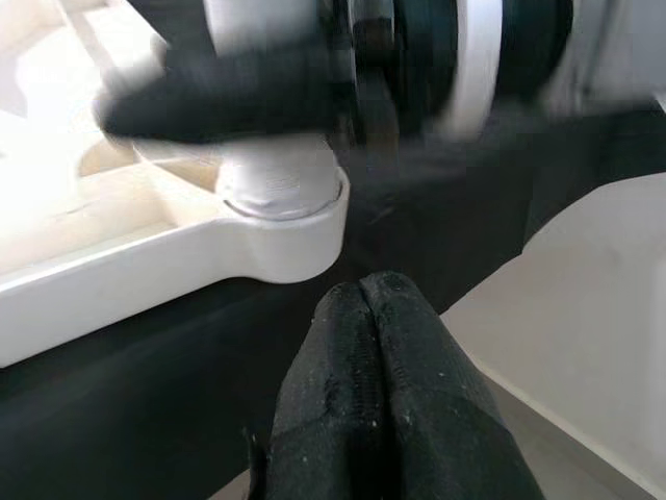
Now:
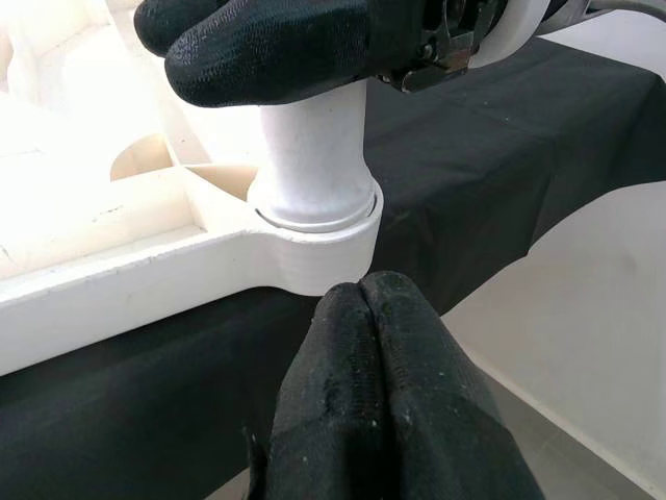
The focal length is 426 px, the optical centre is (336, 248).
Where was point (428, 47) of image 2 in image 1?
moved
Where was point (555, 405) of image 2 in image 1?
[545, 400]
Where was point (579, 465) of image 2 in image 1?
[570, 458]
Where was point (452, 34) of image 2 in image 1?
moved
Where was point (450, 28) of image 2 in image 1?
moved
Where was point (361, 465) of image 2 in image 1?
on the gripper
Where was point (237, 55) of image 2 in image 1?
moved
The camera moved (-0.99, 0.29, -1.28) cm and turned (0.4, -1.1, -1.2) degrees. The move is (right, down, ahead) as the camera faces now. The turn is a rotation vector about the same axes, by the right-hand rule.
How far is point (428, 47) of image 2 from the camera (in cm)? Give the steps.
Same point in image 1: it moved, so can't triangulate
Depth ~ 11.7 cm
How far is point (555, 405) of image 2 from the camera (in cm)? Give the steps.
Same point in image 1: (545, 400)
Lens distortion: small
Corrected for the turn = (545, 400) rotated by (-0.4, 1.1, 1.2) degrees = (552, 409)
Shift in y = 409 - 405 = 4 px, too small to triangulate
Depth ~ 84.8 cm
